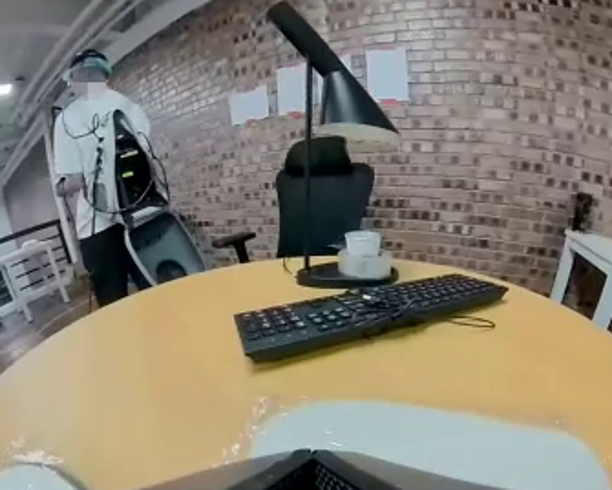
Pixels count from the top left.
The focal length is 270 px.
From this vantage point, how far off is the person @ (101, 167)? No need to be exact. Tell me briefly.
It's 1.06 m away.
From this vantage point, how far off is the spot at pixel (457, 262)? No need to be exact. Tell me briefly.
It's 1.50 m away.
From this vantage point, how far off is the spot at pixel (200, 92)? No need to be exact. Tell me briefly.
It's 2.01 m away.
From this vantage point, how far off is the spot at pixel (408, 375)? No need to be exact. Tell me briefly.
It's 0.26 m away.
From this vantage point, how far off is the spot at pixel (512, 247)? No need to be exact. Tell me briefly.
It's 1.34 m away.
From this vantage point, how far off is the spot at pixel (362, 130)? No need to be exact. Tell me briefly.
It's 0.50 m away.
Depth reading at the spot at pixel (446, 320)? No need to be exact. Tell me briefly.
Somewhere near 0.37 m.
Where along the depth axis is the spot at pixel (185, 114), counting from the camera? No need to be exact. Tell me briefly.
Somewhere near 2.12 m.
